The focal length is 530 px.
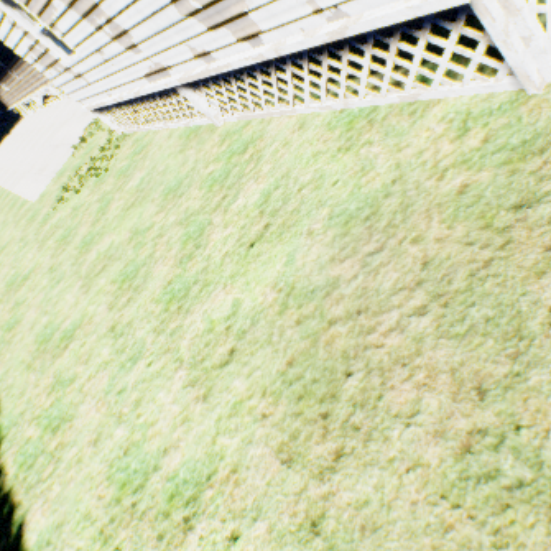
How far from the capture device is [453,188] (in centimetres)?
390

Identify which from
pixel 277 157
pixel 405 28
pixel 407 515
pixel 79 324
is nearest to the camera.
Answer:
pixel 407 515

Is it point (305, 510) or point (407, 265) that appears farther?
point (407, 265)

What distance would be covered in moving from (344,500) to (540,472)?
3.55 feet

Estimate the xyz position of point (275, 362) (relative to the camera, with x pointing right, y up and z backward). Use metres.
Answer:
(-0.01, -0.65, -4.22)

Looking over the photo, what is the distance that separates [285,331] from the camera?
4333 mm

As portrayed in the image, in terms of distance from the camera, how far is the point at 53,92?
23471 millimetres

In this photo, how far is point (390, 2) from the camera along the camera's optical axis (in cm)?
370

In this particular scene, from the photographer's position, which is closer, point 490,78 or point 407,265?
point 407,265

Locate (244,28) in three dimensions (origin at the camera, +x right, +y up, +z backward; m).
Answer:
(-0.31, 2.49, -5.01)

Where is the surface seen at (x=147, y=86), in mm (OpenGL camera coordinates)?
(-2007, 2967, -7789)

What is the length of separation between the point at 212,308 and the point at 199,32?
304 centimetres

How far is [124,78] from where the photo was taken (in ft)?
26.8

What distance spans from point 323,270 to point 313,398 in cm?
109

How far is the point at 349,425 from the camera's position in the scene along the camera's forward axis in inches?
137

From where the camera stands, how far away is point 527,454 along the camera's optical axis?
2716 mm

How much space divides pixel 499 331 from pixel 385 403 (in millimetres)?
792

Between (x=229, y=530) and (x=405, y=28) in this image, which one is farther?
(x=405, y=28)

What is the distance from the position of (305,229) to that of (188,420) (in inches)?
76.6

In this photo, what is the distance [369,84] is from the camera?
5.47 m

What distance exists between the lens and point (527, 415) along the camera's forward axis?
9.19 feet

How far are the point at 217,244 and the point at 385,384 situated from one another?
2.93 m

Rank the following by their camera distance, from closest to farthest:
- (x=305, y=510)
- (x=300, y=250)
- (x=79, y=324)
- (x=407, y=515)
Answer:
(x=407, y=515) → (x=305, y=510) → (x=300, y=250) → (x=79, y=324)
